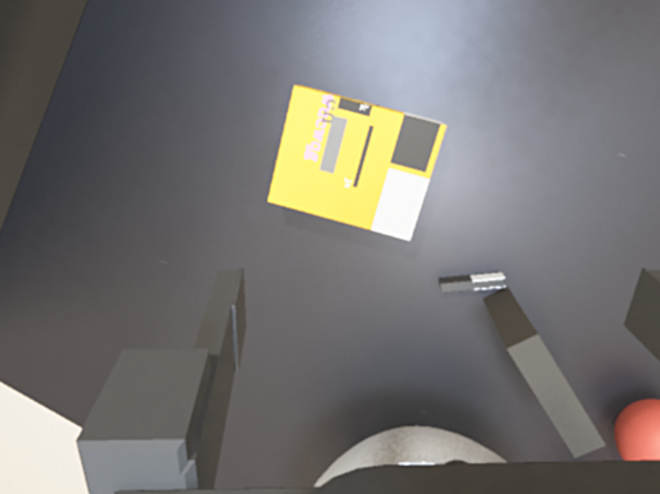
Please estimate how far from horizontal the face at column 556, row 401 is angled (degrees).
0°
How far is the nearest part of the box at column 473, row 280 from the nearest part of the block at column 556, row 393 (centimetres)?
0.7 centimetres
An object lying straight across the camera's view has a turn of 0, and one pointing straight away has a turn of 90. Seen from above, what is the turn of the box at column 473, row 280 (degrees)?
9°
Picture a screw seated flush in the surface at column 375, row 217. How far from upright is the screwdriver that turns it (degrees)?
0°
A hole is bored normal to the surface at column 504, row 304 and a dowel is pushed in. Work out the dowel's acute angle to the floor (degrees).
0°
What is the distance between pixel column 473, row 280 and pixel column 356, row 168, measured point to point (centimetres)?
14.1 centimetres
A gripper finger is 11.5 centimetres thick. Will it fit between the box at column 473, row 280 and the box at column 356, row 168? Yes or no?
No
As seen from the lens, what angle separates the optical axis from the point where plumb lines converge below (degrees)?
20°
